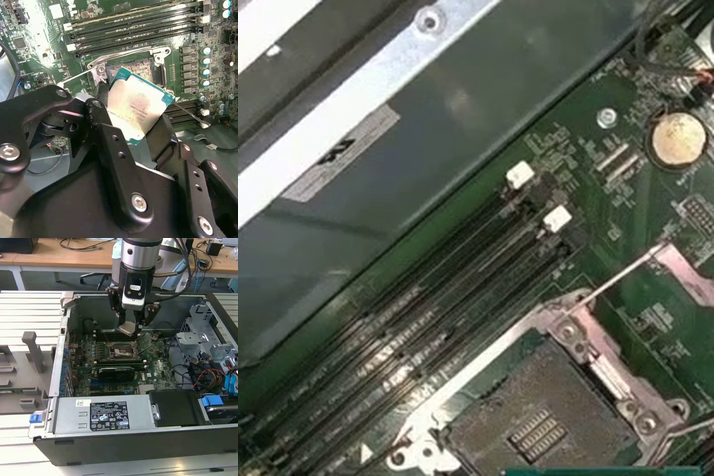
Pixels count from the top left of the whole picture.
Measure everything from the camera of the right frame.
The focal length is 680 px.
What's the distance to the spot at (697,132) from the camera position in cm? Round it. Write numbers in words. Answer: Twenty-five centimetres
Compare the spot at (678,471) with the spot at (676,114): which one is closer to the camera? Answer: The spot at (678,471)
Tell me the distance from the viewpoint to the open socket seen at (538,430). Answer in cm. Round it. Write numbers in words. Answer: Twenty-six centimetres
